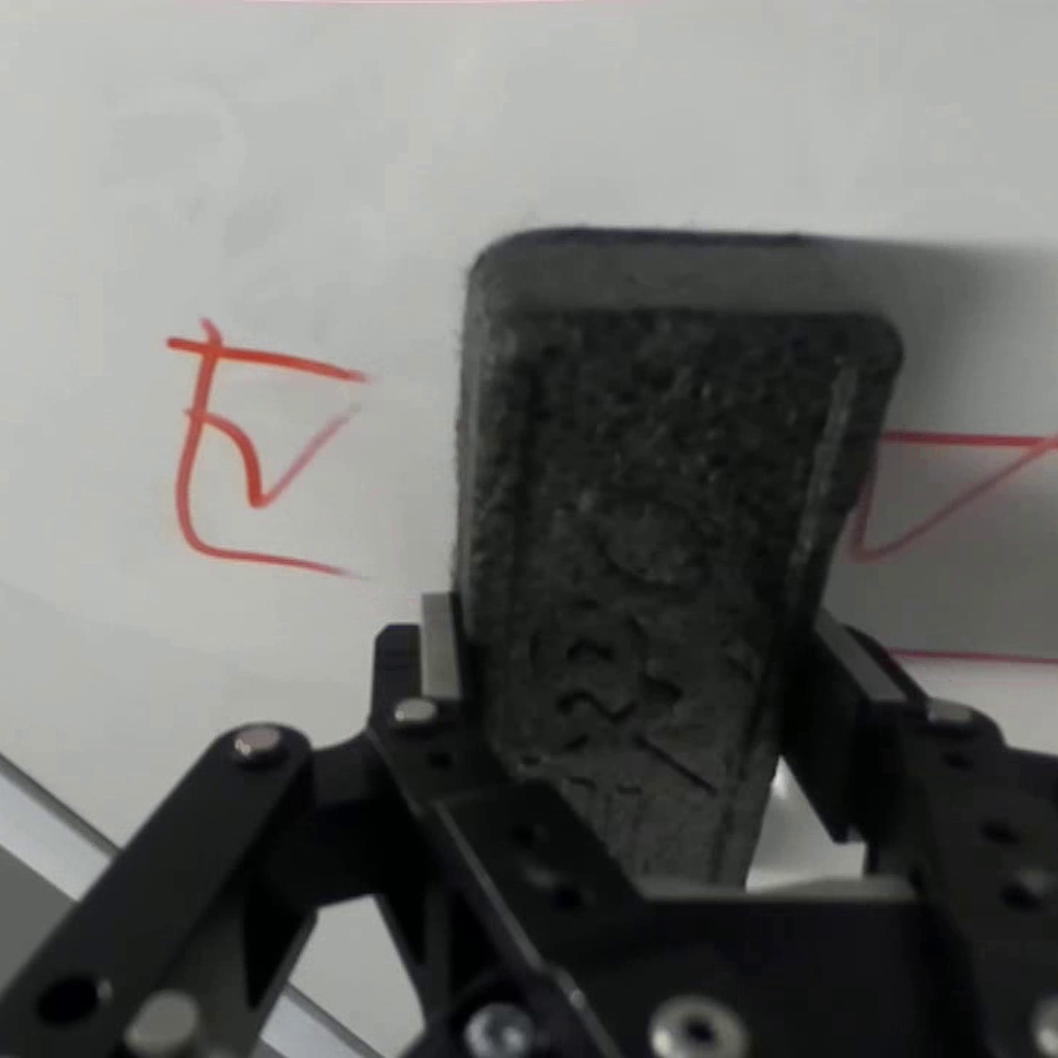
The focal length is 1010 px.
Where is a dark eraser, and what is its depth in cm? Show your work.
Pixel: (676, 376)
Edges: (457, 543), (827, 564)
Size in the image = √((827 - 457)² + (564 - 543)²) = 371 px
Actual size ≈ 5.0 cm
Distance = focal length × actual size / size in the image = 1010 × 5.0 / 371 = 13.6 cm
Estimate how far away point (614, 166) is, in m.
0.138
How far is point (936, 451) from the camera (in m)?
0.157
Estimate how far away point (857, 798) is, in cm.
13.3
